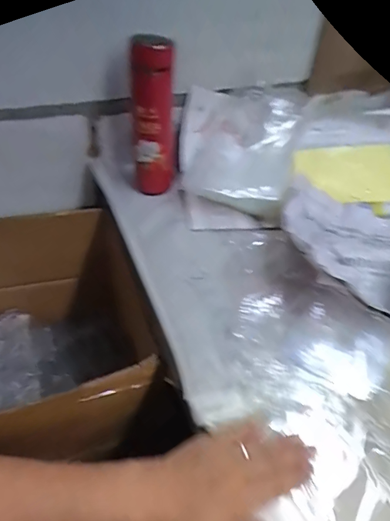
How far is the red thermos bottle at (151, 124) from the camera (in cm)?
61.6
